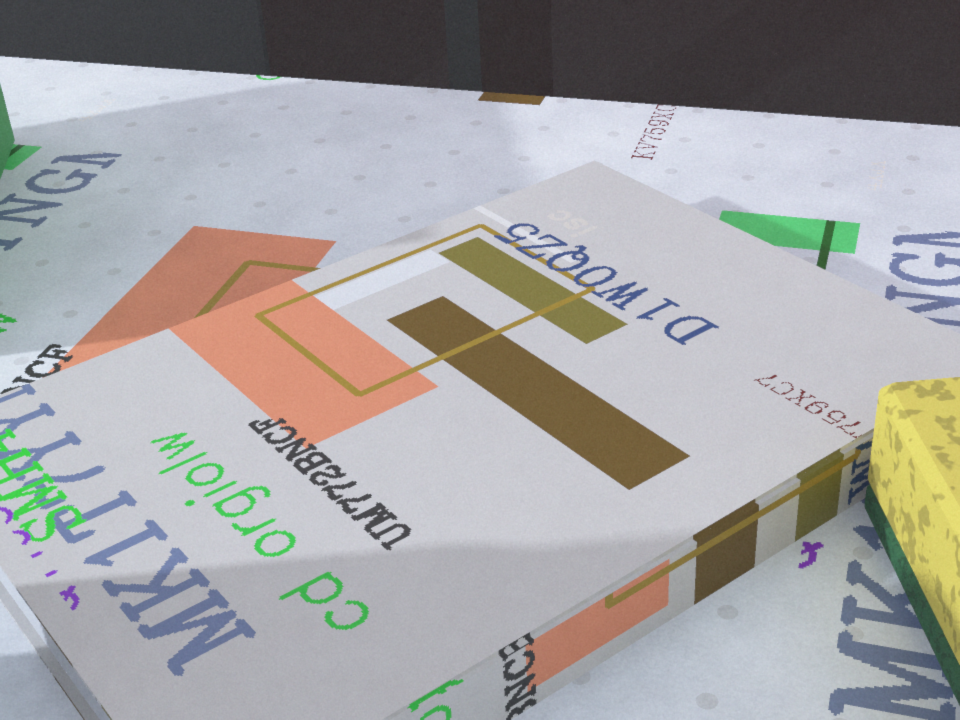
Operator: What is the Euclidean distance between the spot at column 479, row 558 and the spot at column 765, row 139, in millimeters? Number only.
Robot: 223
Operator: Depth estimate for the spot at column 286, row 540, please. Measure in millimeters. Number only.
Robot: 256
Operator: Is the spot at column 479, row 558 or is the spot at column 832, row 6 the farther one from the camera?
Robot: spot at column 832, row 6
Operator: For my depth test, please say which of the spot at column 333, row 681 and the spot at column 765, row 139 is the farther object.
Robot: spot at column 765, row 139
